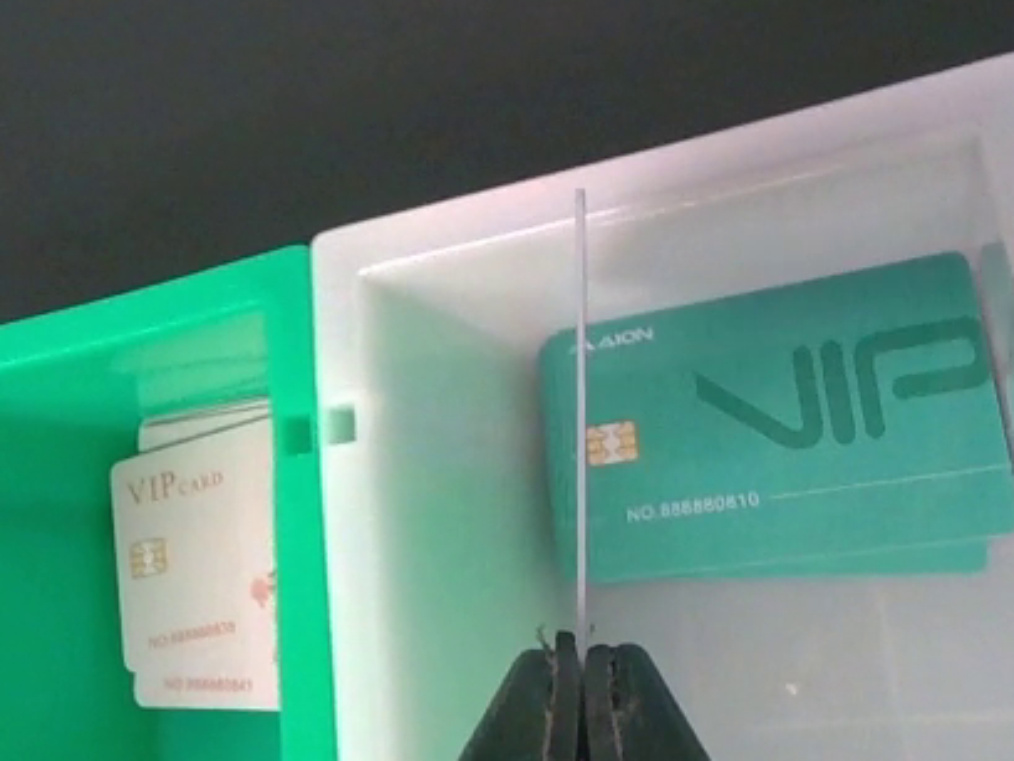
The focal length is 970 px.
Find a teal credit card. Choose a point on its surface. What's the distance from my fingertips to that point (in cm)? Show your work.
Where the fingertips would meet: pixel (583, 695), depth ≈ 9.6 cm
Teal credit card: pixel (799, 427), depth ≈ 19.0 cm
Ahead = object depth − fingertip depth = 19.0 − 9.6 = 9.4 cm
Right of the fingertips ≈ 4.5 cm
Down from the fingertips ≈ -2.0 cm
Total distance = √(ahead² + right² + down²) = √(9.4² + 4.5² + (-2.0)²) = 10.6 cm
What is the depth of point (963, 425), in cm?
17.8
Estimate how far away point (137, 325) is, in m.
0.185
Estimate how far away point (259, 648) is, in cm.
23.0
